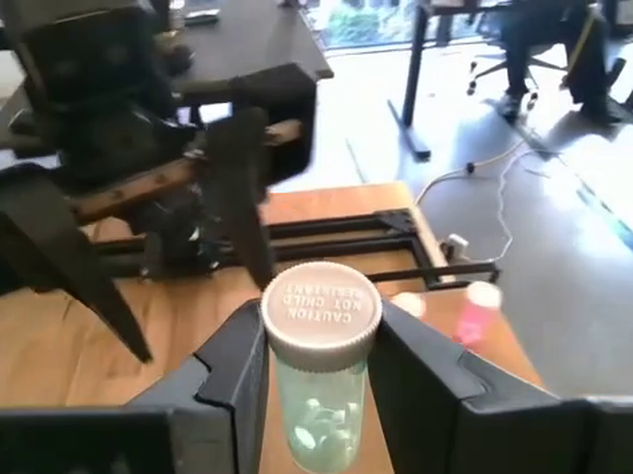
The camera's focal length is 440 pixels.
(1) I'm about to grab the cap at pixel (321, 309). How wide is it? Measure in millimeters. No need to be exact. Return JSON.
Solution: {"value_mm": 25}
